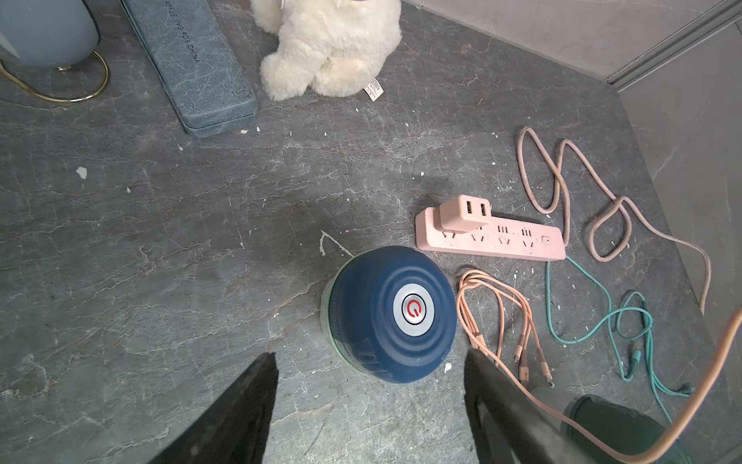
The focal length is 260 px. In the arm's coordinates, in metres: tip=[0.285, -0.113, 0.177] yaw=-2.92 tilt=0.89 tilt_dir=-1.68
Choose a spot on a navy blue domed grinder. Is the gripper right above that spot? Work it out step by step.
Navy blue domed grinder: pixel (387, 316)
Going straight down, the gripper lands at: (305, 342)
Offset right in the image ≈ 0.031 m
Offset up in the image ≈ 0.019 m
Image right, in the arm's axes = (cos(yaw), sin(yaw)) = (cos(-2.92), sin(-2.92)) = (-0.976, -0.220)
Image up, in the arm's axes = (-sin(yaw), cos(yaw)) = (0.220, -0.976)
Move = offset right × image right + offset up × image up = 0.031 × (-0.976, -0.220) + 0.019 × (0.220, -0.976) = (-0.026, -0.025) m
New position = tip + move = (0.285, -0.113) + (-0.026, -0.025) = (0.259, -0.138) m
Length of the move = √((-0.026)² + (-0.025)²) = 0.036 m
Lined up (within 0.02 m)? 0.036 ≥ 0.02, so no
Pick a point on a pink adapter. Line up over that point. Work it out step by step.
Pink adapter: pixel (454, 227)
Going straight down, the gripper lands at: (305, 342)
Offset right in the image ≈ 0.141 m
Offset up in the image ≈ 0.104 m
Image right, in the arm's axes = (cos(yaw), sin(yaw)) = (cos(-2.92), sin(-2.92)) = (-0.976, -0.220)
Image up, in the arm's axes = (-sin(yaw), cos(yaw)) = (0.220, -0.976)
Move = offset right × image right + offset up × image up = 0.141 × (-0.976, -0.220) + 0.104 × (0.220, -0.976) = (-0.115, -0.133) m
New position = tip + move = (0.285, -0.113) + (-0.115, -0.133) = (0.170, -0.246) m
Length of the move = √((-0.115)² + (-0.133)²) = 0.176 m
Already lined up (within 0.02 m)? 0.176 ≥ 0.02, so no
